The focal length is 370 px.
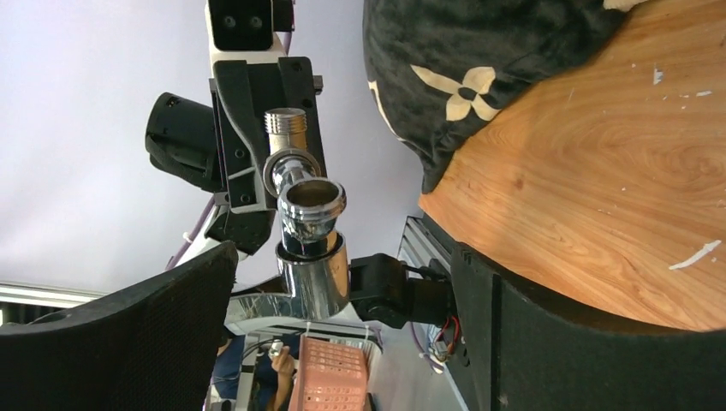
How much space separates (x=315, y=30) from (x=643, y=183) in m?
0.616

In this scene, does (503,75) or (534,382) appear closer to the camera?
(534,382)

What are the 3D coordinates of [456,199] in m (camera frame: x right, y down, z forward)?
(0.156, -0.005, 0.590)

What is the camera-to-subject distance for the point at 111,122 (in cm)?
69.8

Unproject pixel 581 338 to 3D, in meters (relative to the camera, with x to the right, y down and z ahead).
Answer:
(0.037, 0.023, 0.061)

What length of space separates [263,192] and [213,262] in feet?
0.211

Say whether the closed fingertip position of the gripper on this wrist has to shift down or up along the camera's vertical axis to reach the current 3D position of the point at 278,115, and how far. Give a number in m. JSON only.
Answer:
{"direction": "up", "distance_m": 0.060}

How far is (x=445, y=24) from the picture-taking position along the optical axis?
375mm

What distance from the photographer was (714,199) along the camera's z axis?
220 millimetres

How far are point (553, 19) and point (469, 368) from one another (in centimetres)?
39.0

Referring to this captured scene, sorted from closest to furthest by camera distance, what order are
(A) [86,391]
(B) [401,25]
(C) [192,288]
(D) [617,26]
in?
(A) [86,391], (C) [192,288], (D) [617,26], (B) [401,25]

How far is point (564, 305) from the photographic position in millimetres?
84

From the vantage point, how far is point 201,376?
0.113m

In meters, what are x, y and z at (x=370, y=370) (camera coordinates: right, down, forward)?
(0.026, 0.411, 0.902)

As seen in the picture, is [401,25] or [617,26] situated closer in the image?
[617,26]

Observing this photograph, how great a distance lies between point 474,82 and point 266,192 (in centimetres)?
37.8

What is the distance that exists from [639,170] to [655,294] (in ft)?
0.298

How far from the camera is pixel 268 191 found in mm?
179

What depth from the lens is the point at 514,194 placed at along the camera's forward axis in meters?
0.428

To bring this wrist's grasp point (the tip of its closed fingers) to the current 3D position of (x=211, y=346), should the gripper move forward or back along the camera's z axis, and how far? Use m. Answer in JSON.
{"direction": "back", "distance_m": 0.029}

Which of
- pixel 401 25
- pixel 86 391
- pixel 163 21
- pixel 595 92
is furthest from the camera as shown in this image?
pixel 163 21

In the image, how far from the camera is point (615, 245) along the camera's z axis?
28.1cm

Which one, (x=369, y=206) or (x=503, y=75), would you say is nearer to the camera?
(x=503, y=75)

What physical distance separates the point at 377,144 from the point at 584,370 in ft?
2.407

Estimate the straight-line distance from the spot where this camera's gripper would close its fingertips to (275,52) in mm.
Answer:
185

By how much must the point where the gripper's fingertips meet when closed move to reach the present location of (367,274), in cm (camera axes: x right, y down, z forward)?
(1.7, 7.6, 34.5)

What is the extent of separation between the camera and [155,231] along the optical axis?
76.1cm
